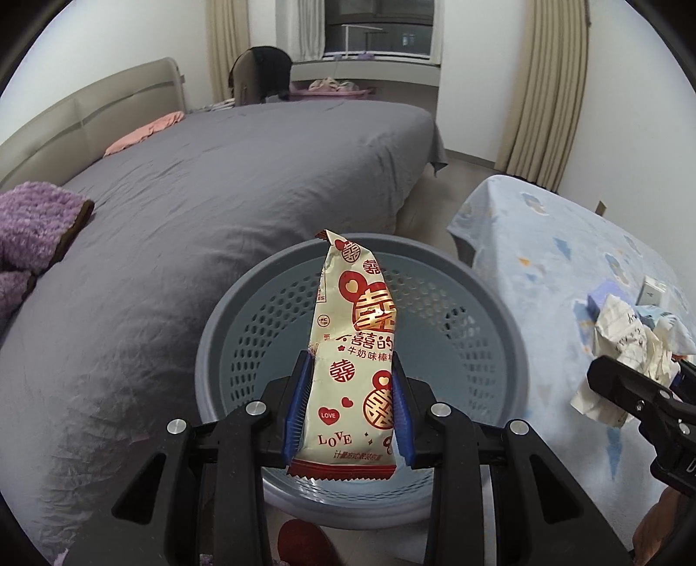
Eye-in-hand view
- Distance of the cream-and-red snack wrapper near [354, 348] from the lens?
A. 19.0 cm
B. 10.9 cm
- B
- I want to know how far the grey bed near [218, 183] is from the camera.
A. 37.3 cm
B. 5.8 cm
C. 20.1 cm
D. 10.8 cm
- A
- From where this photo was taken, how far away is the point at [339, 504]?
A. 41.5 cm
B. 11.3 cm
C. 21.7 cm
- B
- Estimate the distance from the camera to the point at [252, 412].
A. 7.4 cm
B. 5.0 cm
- A
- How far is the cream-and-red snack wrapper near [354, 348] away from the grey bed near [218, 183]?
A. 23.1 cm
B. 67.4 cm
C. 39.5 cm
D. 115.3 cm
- C
